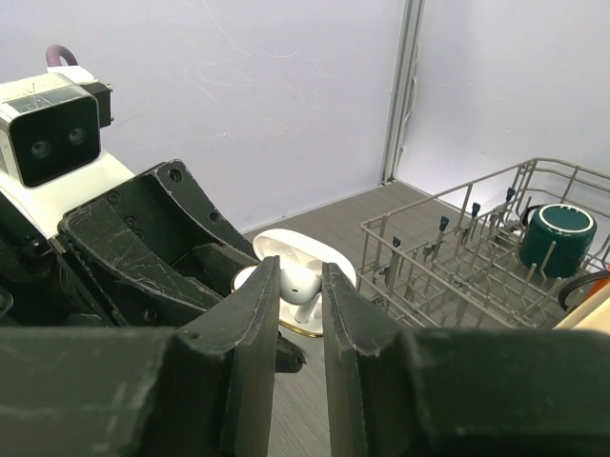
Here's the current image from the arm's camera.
<question>Which is further into the scene, point (126, 267) or point (278, 438)? Use a full sentence.</question>
<answer>Looking at point (126, 267) and point (278, 438), the one further back is point (278, 438).</answer>
<question>Tell me the distance from the camera to point (280, 440). Use a full sentence.</question>
<answer>From the viewpoint of this photo, point (280, 440) is 38.5 cm away.</answer>
<question>Tell me how far it is between point (255, 320) and point (280, 440). Use a full sentence.</question>
<answer>Taking depth into account, point (255, 320) and point (280, 440) are 35.7 cm apart.</answer>
<question>Give the 3D distance separating point (126, 267) and point (190, 311). Use a full sentence.</question>
<answer>The direct distance between point (126, 267) and point (190, 311) works out to 3.5 cm.</answer>
<question>Distance of point (105, 324) relative to point (278, 438)? Tell me briefly.</question>
<answer>Point (278, 438) and point (105, 324) are 27.0 cm apart.</answer>
